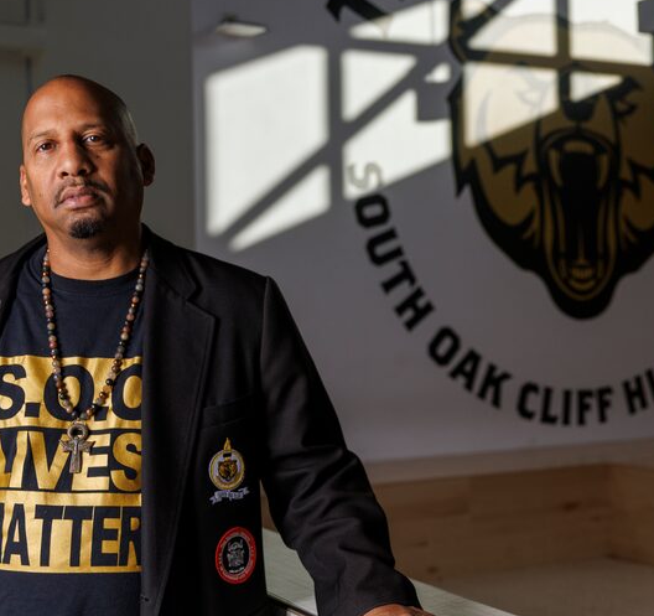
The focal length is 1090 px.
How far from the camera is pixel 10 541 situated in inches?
57.2

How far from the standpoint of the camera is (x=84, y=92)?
1575mm

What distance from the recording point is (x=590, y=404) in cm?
586

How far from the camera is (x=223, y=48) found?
4730 mm

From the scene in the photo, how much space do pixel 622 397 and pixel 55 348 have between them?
490 centimetres

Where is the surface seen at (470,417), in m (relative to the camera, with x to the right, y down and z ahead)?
(0.71, 0.54, 5.45)

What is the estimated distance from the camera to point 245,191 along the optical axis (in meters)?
4.78

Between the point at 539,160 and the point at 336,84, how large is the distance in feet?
4.25

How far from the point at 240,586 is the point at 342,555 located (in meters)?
0.16

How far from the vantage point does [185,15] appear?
473 centimetres

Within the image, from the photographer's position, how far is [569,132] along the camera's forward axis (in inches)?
229

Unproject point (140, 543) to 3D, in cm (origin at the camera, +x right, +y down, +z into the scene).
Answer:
(-25, 31, 145)

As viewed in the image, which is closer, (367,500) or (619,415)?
(367,500)

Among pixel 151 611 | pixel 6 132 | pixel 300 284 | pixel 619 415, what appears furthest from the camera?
pixel 6 132

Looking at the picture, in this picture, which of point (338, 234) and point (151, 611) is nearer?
point (151, 611)

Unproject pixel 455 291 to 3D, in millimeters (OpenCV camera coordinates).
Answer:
(631, -79, 5401)

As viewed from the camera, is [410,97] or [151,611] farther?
[410,97]

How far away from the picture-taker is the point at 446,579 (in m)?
4.72

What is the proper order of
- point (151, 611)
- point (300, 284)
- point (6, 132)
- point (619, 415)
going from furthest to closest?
point (6, 132), point (619, 415), point (300, 284), point (151, 611)

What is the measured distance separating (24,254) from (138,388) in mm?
309

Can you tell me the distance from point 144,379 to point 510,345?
14.1 feet

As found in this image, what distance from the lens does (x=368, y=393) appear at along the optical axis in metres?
5.11

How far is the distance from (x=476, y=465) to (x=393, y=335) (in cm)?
72
